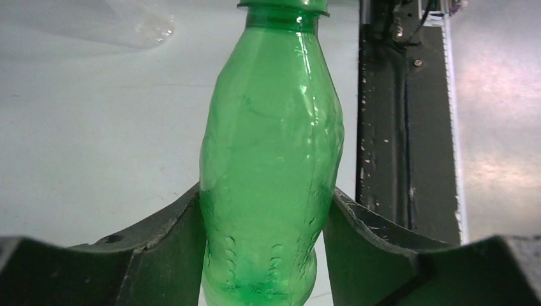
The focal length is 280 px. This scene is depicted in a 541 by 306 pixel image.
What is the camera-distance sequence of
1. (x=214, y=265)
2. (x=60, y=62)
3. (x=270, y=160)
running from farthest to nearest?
(x=60, y=62) → (x=214, y=265) → (x=270, y=160)

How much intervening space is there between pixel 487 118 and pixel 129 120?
0.480m

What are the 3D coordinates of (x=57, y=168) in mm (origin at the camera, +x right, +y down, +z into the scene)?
(-270, 19, 341)

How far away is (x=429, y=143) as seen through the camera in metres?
0.354

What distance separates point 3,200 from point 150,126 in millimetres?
191

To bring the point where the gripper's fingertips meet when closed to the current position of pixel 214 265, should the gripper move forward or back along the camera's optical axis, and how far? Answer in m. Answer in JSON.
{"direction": "back", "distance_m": 0.033}

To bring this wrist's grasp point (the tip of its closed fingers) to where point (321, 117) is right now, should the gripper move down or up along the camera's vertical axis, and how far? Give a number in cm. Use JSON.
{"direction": "up", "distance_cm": 3.0}

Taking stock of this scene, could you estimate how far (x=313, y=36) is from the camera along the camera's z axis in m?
0.093

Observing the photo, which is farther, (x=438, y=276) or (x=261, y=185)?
(x=261, y=185)

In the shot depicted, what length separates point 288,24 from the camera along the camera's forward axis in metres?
0.087

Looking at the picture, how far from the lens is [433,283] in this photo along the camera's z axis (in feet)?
0.170

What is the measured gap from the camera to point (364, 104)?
371 millimetres

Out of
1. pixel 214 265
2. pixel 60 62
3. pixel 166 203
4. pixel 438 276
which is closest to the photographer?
pixel 438 276

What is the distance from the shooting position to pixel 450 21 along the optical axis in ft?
1.363

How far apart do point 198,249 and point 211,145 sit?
0.158 ft

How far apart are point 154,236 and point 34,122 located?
402mm

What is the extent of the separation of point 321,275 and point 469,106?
0.992ft

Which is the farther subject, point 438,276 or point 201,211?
point 201,211

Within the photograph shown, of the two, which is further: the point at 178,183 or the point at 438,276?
the point at 178,183

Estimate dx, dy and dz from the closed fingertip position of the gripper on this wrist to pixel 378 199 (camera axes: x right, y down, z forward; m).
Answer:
(0.132, 0.038, 0.184)

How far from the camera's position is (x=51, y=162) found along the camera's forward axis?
0.343 meters

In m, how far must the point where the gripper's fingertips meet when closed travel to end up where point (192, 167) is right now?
0.218

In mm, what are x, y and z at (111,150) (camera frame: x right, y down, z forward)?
(-206, -4, 349)

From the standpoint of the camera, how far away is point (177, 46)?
396 mm

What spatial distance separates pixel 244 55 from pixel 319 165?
0.146 ft

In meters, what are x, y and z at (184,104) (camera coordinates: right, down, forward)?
(-0.119, -0.066, 0.369)

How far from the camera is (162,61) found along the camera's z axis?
38.8 cm
